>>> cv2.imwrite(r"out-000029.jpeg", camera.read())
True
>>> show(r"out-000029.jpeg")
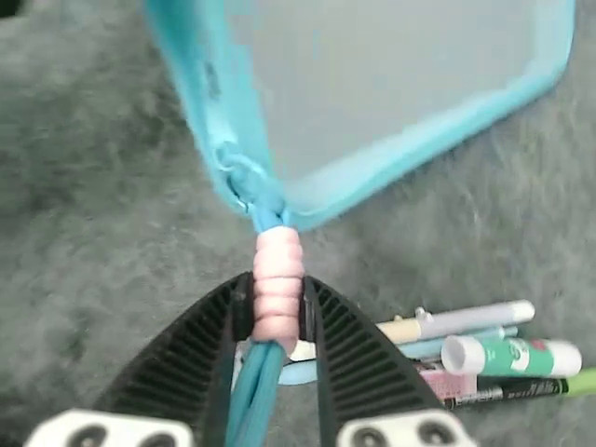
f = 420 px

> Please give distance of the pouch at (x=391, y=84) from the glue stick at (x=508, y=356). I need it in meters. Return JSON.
{"result_m": 0.160}
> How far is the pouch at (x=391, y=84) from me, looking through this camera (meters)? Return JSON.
{"result_m": 0.232}
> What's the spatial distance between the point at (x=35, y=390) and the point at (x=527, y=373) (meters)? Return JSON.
{"result_m": 0.261}
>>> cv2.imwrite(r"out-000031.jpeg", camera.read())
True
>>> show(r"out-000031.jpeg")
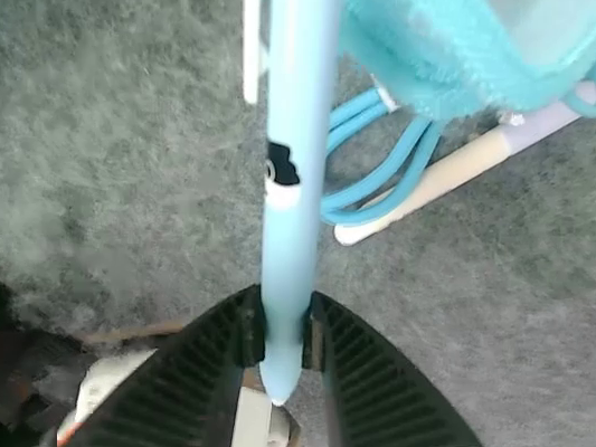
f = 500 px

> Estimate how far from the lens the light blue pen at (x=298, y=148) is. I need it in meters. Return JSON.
{"result_m": 0.104}
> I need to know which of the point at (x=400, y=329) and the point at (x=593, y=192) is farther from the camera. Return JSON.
{"result": "point at (x=400, y=329)"}
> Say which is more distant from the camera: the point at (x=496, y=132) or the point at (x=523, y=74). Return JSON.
{"result": "point at (x=496, y=132)"}
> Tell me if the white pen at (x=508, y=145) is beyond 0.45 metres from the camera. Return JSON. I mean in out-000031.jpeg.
{"result": false}
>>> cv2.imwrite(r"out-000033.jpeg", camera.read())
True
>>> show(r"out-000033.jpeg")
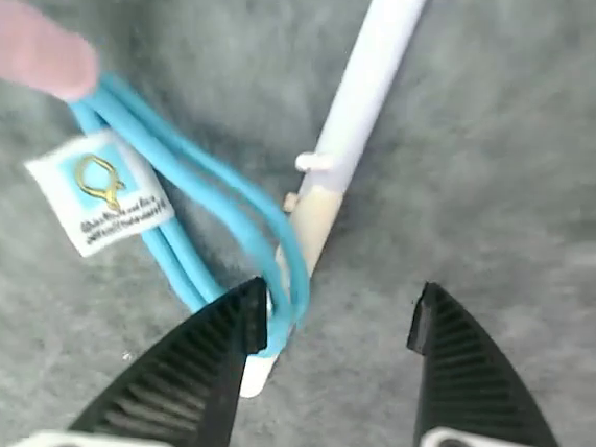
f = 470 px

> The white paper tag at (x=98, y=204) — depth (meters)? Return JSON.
{"result_m": 0.137}
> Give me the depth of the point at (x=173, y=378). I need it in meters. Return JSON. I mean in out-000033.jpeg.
{"result_m": 0.096}
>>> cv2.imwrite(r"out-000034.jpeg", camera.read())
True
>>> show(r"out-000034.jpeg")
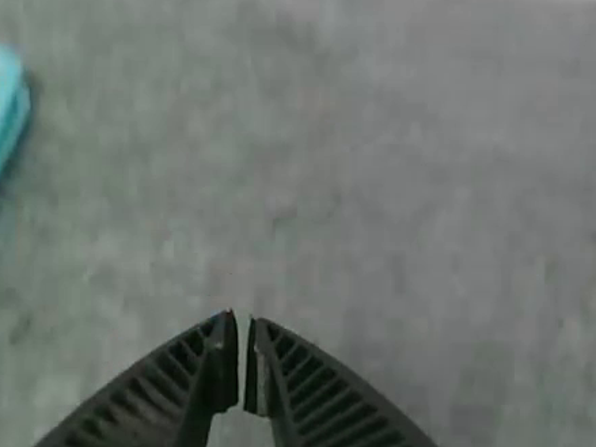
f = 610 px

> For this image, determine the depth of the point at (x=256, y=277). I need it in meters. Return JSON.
{"result_m": 0.235}
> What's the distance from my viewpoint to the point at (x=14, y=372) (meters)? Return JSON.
{"result_m": 0.196}
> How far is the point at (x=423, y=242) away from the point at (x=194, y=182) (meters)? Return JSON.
{"result_m": 0.102}
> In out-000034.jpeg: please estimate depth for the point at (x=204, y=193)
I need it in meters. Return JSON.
{"result_m": 0.266}
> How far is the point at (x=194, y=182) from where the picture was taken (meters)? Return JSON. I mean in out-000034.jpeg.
{"result_m": 0.270}
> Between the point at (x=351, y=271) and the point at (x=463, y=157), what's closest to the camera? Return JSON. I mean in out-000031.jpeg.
{"result": "point at (x=463, y=157)"}
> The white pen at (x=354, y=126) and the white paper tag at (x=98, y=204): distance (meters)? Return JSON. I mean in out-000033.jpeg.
{"result_m": 0.076}
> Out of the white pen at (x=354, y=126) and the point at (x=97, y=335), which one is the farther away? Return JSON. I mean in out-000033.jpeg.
{"result": "point at (x=97, y=335)"}
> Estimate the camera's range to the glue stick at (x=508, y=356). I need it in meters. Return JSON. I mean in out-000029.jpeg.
{"result_m": 0.225}
